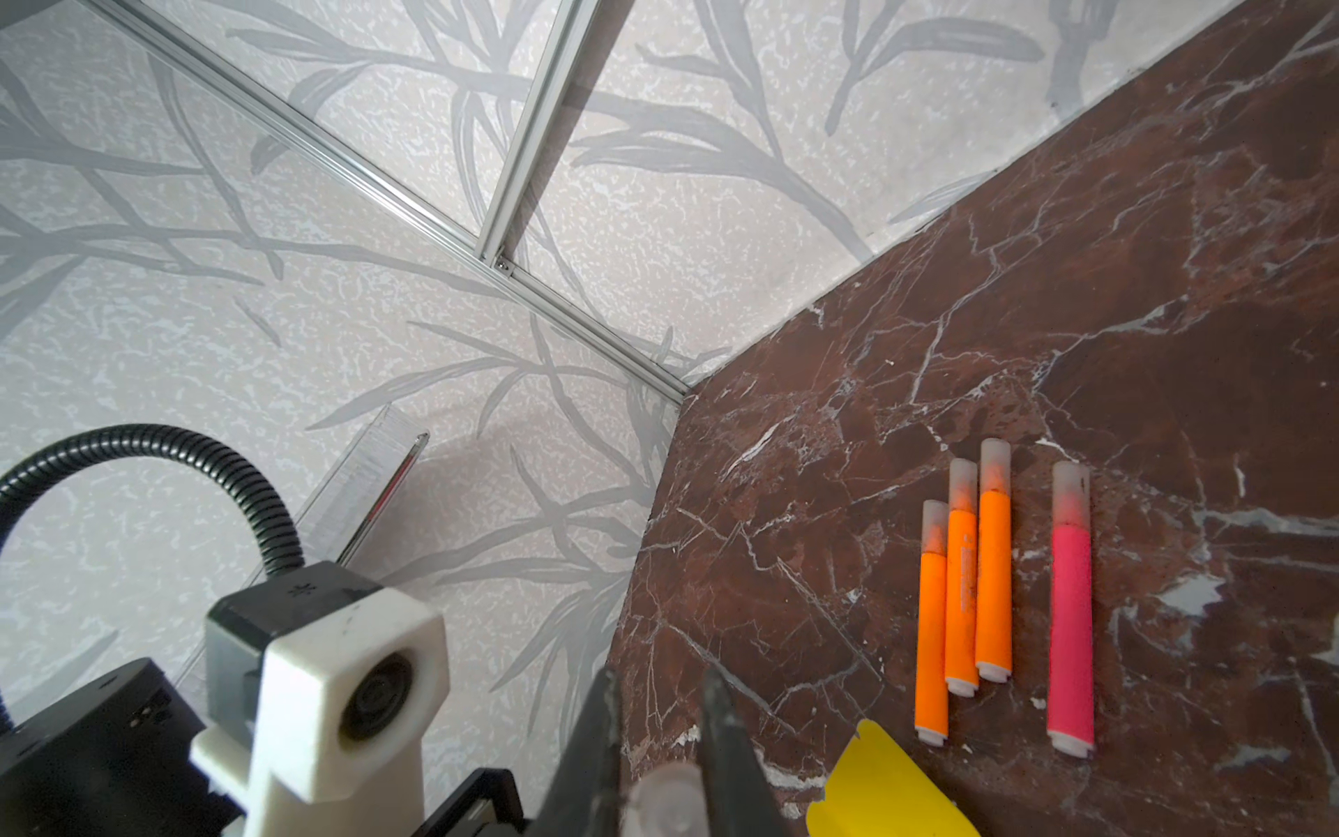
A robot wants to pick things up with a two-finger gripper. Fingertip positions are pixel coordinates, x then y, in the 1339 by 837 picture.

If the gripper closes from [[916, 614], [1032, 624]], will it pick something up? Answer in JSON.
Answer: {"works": true}

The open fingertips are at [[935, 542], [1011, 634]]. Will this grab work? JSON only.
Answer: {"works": false, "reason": "too_narrow"}

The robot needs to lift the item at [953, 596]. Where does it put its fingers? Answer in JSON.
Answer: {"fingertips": [[914, 582], [1036, 585]]}

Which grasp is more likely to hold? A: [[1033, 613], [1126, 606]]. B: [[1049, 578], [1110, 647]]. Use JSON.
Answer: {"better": "A", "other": "slips"}

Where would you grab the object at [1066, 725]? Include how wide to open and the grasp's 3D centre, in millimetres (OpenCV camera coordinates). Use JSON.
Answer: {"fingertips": [[1033, 596], [1124, 603]], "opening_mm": 36, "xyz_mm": [211, 82, 234]}

